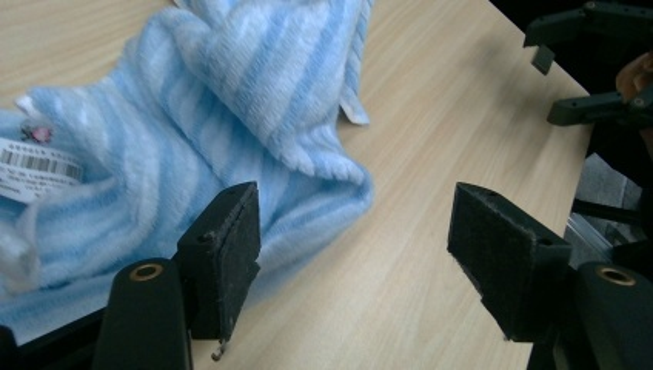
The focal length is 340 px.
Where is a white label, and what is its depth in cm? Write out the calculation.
Location: (34, 164)
Endpoints: (31, 202), (43, 146)
Size in pixels = sqrt((43 - 31)^2 + (202 - 146)^2) = 57 px
True size: about 2.3 cm
Distance = focal length * true size / size in pixels = 340 * 2.3 / 57 = 13.7 cm
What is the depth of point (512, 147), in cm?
28.8
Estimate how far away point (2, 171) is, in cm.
12.6
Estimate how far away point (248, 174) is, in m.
0.156
